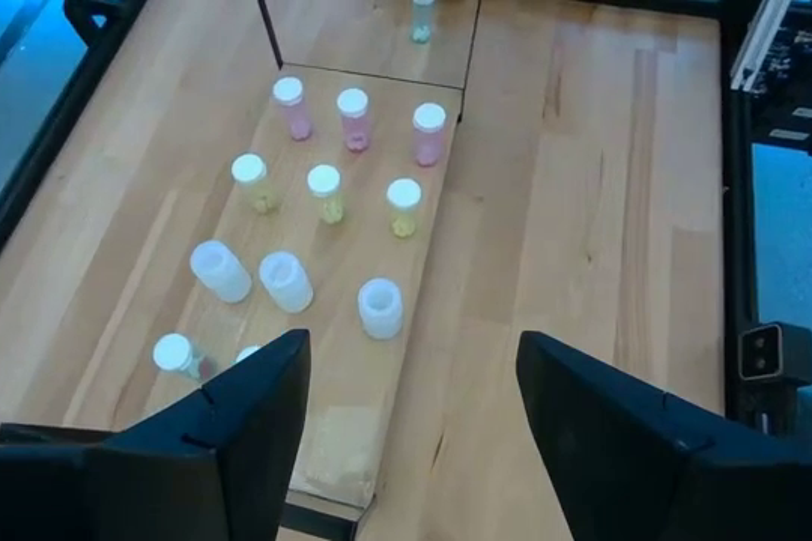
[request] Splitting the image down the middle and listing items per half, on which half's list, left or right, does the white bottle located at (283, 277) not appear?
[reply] right
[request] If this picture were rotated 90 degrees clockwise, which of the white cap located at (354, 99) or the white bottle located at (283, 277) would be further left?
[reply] the white bottle
